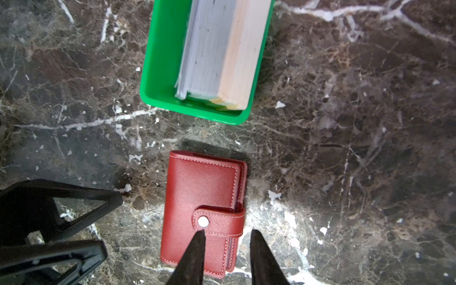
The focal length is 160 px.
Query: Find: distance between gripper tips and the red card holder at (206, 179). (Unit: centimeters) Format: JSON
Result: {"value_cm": 6.2}
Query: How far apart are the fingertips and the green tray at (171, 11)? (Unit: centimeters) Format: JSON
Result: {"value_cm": 17.5}
